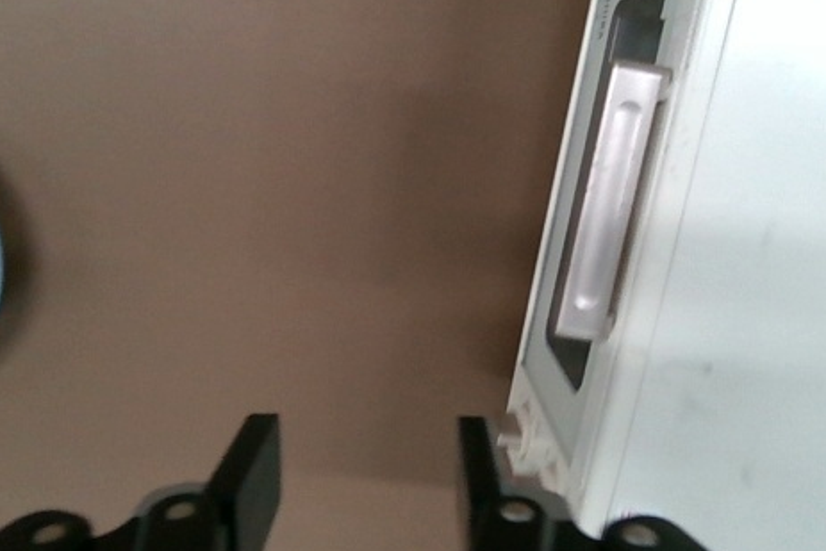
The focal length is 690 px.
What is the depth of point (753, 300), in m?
0.319
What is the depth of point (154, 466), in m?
0.542
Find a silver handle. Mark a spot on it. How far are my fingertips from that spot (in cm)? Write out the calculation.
Where the fingertips would meet: at (378, 440), depth ≈ 15.5 cm
Silver handle: at (637, 86), depth ≈ 31.1 cm
Ahead = object depth - fingertip depth = 31.1 - 15.5 = 15.6 cm
Right of the fingertips ≈ 10.8 cm
Down from the fingertips ≈ -10.7 cm
Total distance = sqrt(ahead^2 + right^2 + down^2) = sqrt(15.6^2 + 10.8^2 + (-10.7)^2) = 21.8 cm
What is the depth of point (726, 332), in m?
0.321
